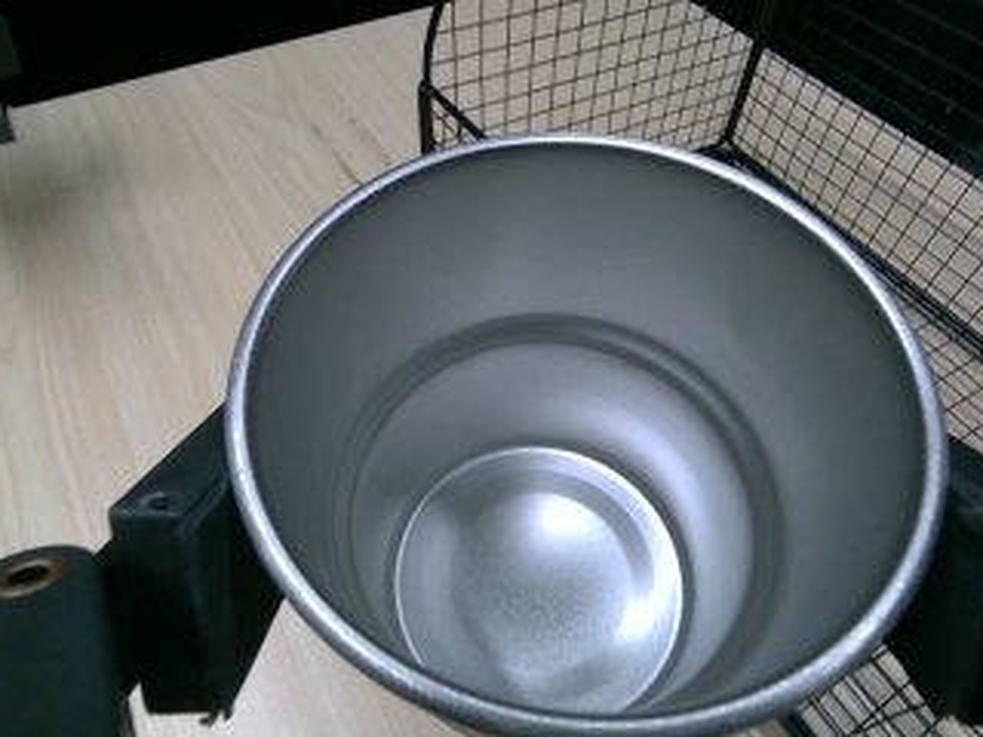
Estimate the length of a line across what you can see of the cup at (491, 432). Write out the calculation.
Actual span ≈ 7.0 cm
Opposite edges: (228, 432), (944, 432)
Span in pixels = 944 − 228 = 716 px
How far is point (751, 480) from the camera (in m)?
0.10
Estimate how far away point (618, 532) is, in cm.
11.4
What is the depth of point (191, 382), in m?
0.31
